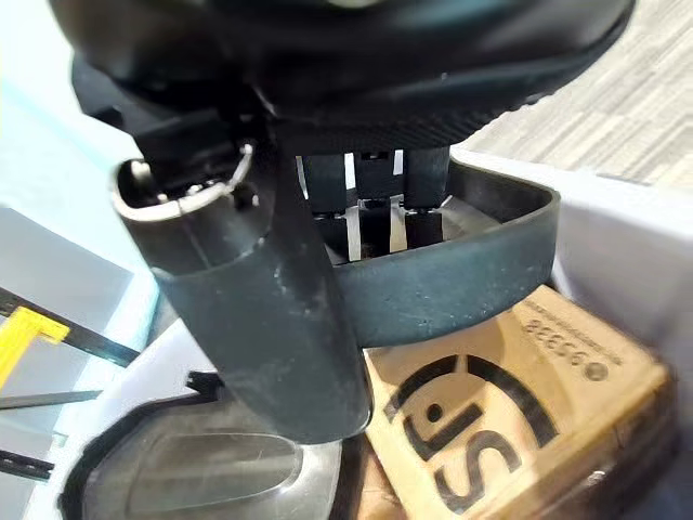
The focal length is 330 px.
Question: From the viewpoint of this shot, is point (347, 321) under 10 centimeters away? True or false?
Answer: true

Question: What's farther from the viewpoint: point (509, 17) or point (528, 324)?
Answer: point (528, 324)

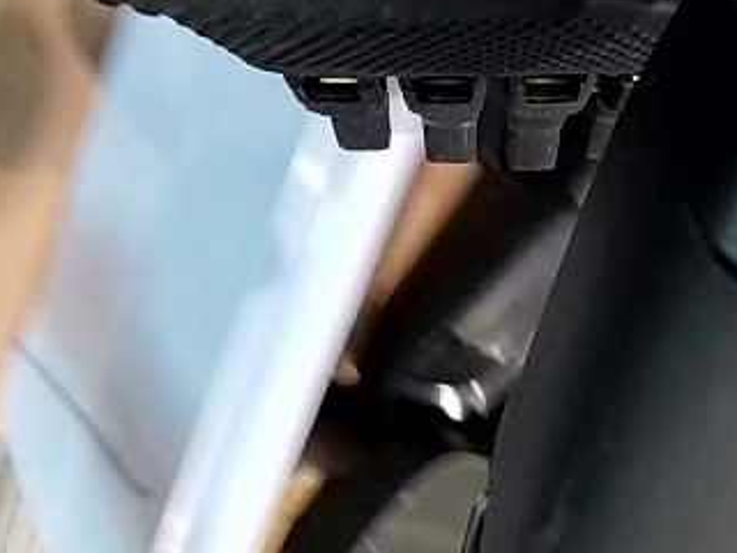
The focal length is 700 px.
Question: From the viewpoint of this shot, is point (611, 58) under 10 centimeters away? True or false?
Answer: true

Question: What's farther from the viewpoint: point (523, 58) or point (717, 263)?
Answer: point (523, 58)

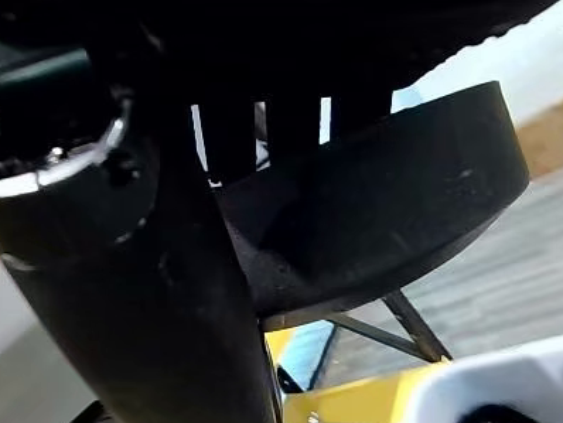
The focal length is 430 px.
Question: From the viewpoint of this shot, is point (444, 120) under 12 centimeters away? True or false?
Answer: true

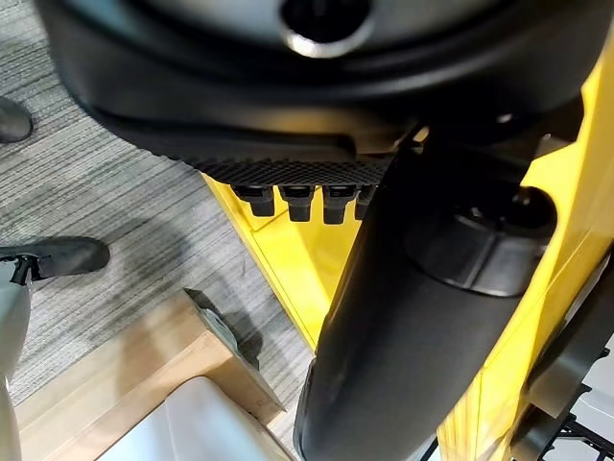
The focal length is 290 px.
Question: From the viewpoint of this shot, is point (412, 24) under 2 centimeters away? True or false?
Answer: false

